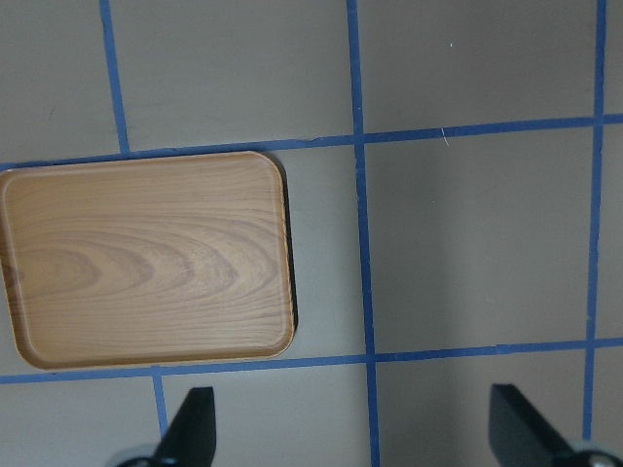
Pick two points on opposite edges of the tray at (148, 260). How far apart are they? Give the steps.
Physical span ≈ 22.5 cm
Edge pixels: (138, 160), (152, 362)
Span in pixels = √((152 - 138)² + (362 - 160)²) = 202 px
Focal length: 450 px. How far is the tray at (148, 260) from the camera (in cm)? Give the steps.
Depth = focal length · physical span / span in pixels = 450 · 22.5 / 202 = 50.1 cm
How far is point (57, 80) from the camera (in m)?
0.46
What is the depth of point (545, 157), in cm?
46.2
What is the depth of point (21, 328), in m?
0.50
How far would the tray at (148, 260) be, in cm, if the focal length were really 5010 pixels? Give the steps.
Depth = focal length · physical span / span in pixels = 5010 · 22.5 / 202 = 558.0 cm
